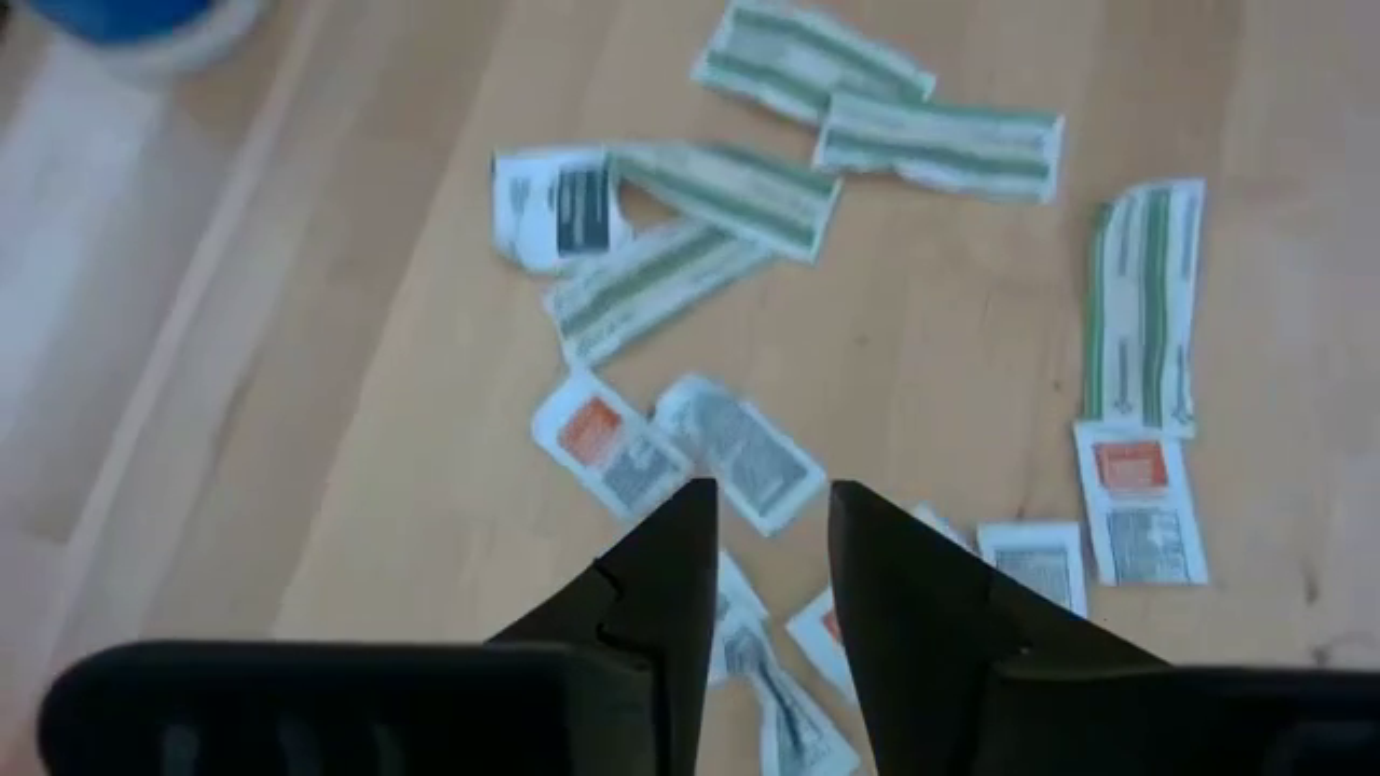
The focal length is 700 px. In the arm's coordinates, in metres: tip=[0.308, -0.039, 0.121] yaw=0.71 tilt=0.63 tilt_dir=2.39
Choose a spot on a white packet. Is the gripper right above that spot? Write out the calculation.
White packet: pixel (768, 475)
Going straight down, the gripper lands at: (757, 553)
Gap right in the picture ≈ 0.004 m
Gap up in the picture ≈ 0.026 m
Picture right, in the arm's axes = (cos(yaw), sin(yaw)) = (cos(0.71), sin(0.71)) = (0.758, 0.652)
Picture up, in the arm's axes = (-sin(yaw), cos(yaw)) = (-0.652, 0.758)
Move = gap right * picture right + gap up * picture up = 0.004 * (0.758, 0.652) + 0.026 * (-0.652, 0.758) = (-0.014, 0.022) m
Goal = tip + move = (0.308, -0.039) + (-0.014, 0.022) = (0.294, -0.017) m
Distance to move = sqrt((-0.014)^2 + 0.022^2) = 0.026 m
Lined up (within 0.02 m)? 0.026 >= 0.02, so no
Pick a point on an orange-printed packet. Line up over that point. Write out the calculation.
Orange-printed packet: pixel (1137, 496)
Going straight down, the gripper lands at: (757, 553)
Gap right in the picture ≈ 0.121 m
Gap up in the picture ≈ 0.017 m
Picture right, in the arm's axes = (cos(yaw), sin(yaw)) = (cos(0.71), sin(0.71)) = (0.758, 0.652)
Picture up, in the arm's axes = (-sin(yaw), cos(yaw)) = (-0.652, 0.758)
Move = gap right * picture right + gap up * picture up = 0.121 * (0.758, 0.652) + 0.017 * (-0.652, 0.758) = (0.081, 0.092) m
Goal = tip + move = (0.308, -0.039) + (0.081, 0.092) = (0.389, 0.053) m
Distance to move = sqrt(0.081^2 + 0.092^2) = 0.123 m
Lined up to begin with (within 0.02 m)? 0.123 >= 0.02, so no
